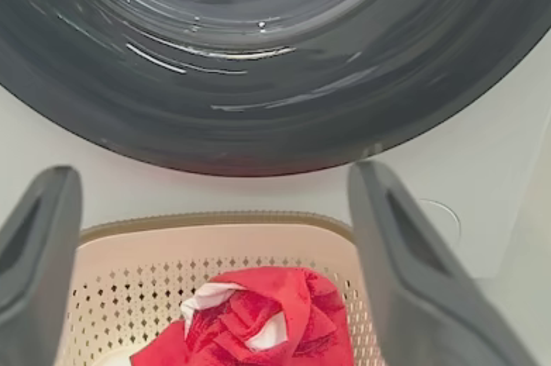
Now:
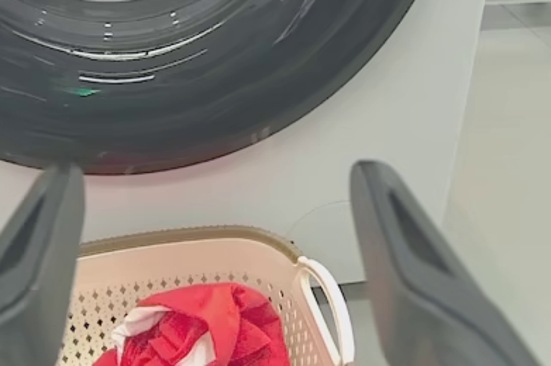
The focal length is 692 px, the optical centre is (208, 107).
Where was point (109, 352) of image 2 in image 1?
[175, 323]
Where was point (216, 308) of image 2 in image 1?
[290, 291]
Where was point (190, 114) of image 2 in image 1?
[280, 102]
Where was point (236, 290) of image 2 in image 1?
[308, 276]
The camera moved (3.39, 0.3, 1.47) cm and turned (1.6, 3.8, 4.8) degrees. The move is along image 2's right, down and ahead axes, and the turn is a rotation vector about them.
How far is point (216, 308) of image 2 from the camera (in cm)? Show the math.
In image 1: (290, 291)
Lens distortion: small
Corrected for the turn = (290, 291) rotated by (-1.6, -3.8, -4.8) degrees = (260, 305)
Disparity in x = 260 − 216 = 44 px
Pixels from centre = 260 − 208 = 52 px
Depth = (focal length × move right − pixels from centre × move ahead) ÷ disparity = (692 × 3.39 − 52 × 1.47) ÷ 44 = (2345.88 − 76.44) ÷ 44 = 2269.44 ÷ 44 = 51.6 cm
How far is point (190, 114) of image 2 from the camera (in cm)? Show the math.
In image 1: (280, 102)
Lens distortion: small
Corrected for the turn = (280, 102) rotated by (-1.6, -3.8, -4.8) degrees = (234, 117)
Disparity in x = 234 − 190 = 44 px
Pixels from centre = 234 − 208 = 26 px
Depth = (focal length × move right − pixels from centre × move ahead) ÷ disparity = (692 × 3.39 − 26 × 1.47) ÷ 44 = (2345.88 − 38.22) ÷ 44 = 2307.66 ÷ 44 = 52.4 cm
